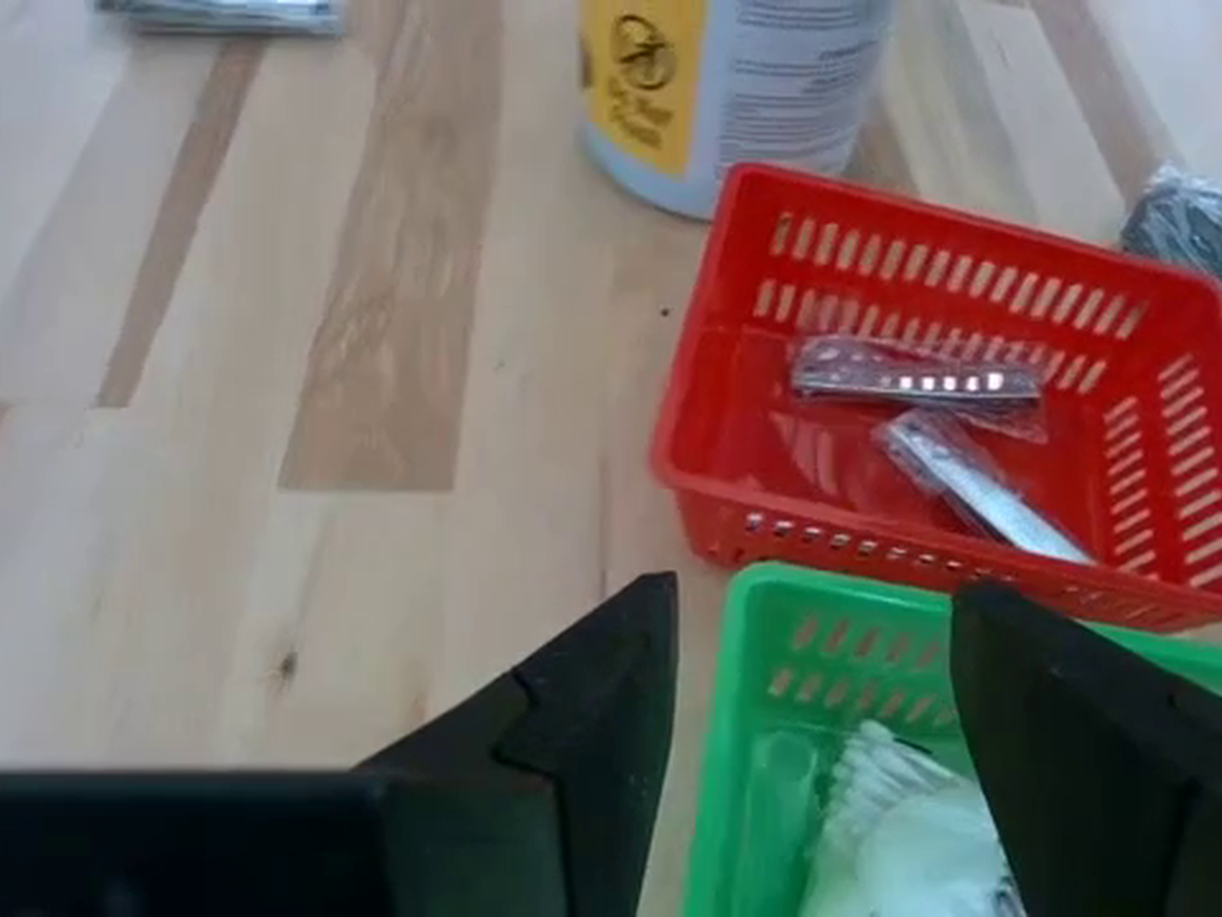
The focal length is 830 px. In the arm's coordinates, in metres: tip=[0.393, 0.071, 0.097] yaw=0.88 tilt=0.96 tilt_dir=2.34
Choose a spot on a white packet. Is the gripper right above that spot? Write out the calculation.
White packet: at (902, 796)
Going straight down, the gripper lands at: (749, 724)
Offset right in the image ≈ 0.040 m
Offset up in the image ≈ -0.003 m
Image right, in the arm's axes = (cos(yaw), sin(yaw)) = (cos(0.88), sin(0.88)) = (0.637, 0.771)
Image up, in the arm's axes = (-sin(yaw), cos(yaw)) = (-0.771, 0.637)
Move = offset right × image right + offset up × image up = 0.040 × (0.637, 0.771) + (-0.003) × (-0.771, 0.637) = (0.028, 0.029) m
New position = tip + move = (0.393, 0.071) + (0.028, 0.029) = (0.421, 0.100) m
Length of the move = √(0.028² + 0.029²) = 0.040 m
Lined up (within 0.02 m)? 0.040 ≥ 0.02, so no
